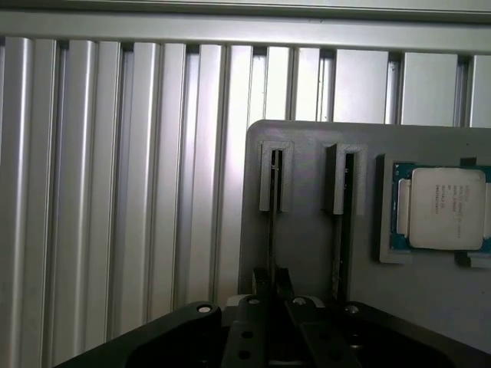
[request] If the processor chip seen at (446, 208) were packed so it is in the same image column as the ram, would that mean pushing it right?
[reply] no
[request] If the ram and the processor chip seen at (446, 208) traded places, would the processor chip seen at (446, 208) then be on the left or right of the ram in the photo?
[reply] left
